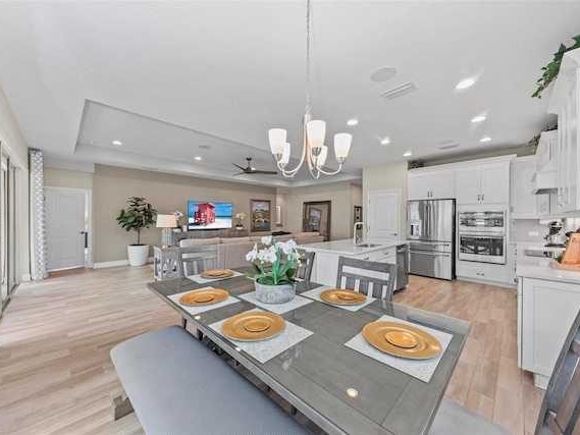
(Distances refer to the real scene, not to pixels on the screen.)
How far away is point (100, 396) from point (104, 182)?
5.89m

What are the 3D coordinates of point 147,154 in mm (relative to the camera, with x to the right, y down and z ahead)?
(-3279, -1448, 5758)

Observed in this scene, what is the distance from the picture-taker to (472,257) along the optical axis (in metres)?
4.75

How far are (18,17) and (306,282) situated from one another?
2.64 m

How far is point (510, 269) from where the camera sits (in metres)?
4.39

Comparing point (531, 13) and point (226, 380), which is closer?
point (226, 380)

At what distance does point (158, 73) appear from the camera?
89.1 inches

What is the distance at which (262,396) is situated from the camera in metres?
1.09

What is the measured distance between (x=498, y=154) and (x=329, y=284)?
450cm

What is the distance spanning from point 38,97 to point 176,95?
149 centimetres

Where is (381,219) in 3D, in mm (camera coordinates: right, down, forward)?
(2186, 52, 6010)

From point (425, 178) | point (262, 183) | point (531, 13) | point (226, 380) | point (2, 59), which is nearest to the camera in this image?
point (226, 380)

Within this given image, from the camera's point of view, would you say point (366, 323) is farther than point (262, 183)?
No

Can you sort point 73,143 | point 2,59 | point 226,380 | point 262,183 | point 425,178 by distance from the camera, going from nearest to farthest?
1. point 226,380
2. point 2,59
3. point 73,143
4. point 425,178
5. point 262,183

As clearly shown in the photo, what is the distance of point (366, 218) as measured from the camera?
249 inches

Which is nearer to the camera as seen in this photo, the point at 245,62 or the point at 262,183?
the point at 245,62

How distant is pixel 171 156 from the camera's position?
592 centimetres

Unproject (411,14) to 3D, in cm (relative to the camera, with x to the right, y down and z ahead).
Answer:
(78, -130, 162)

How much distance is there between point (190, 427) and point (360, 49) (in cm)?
248

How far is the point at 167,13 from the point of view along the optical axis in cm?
159

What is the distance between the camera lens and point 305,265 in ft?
7.26

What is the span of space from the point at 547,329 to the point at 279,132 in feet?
8.05

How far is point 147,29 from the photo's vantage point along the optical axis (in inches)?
67.6
